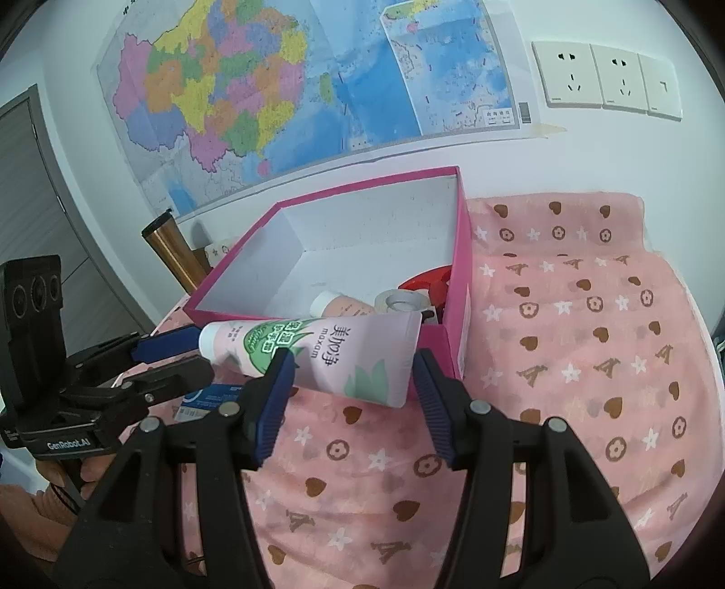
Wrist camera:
Query: At what distance from the camera does pixel [134, 364] appear? (Unit: m)
Result: ~0.155m
Query: Report the depth value at pixel [314, 308]. (Unit: m)
Result: ~0.319m
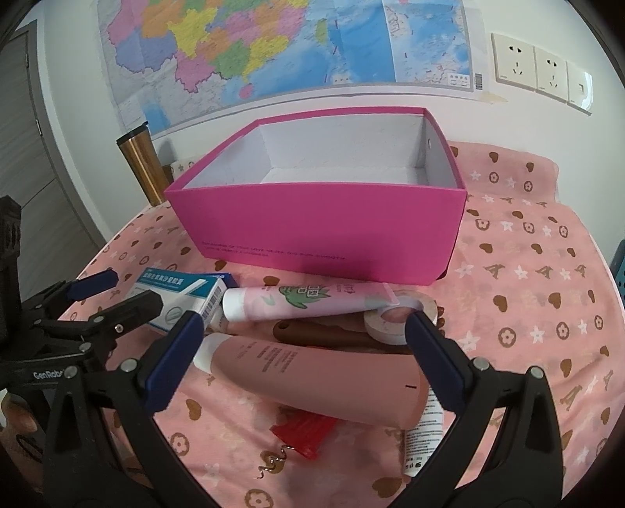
Query: At what distance from the camera does pixel [500, 186] appear? (Unit: m)
Result: ~0.298m
Query: Report the depth value at pixel [301, 298]. (Unit: m)
Result: ~0.188m
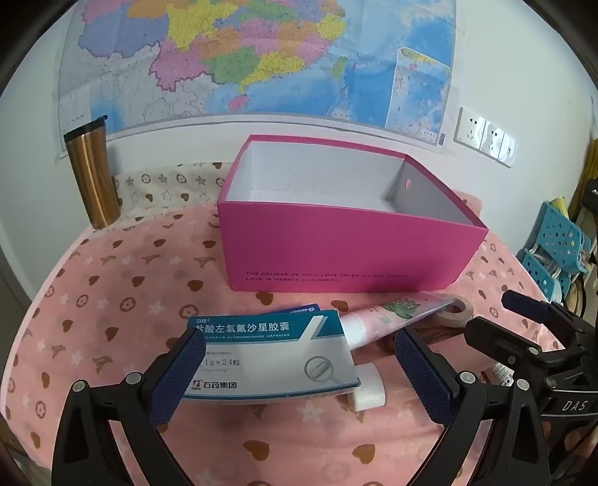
Query: At what distance from the camera does pixel [413, 235] appear? (Unit: m)
Result: ~0.197m
Query: Report the depth value at pixel [258, 172]. (Unit: m)
Result: ~0.382m
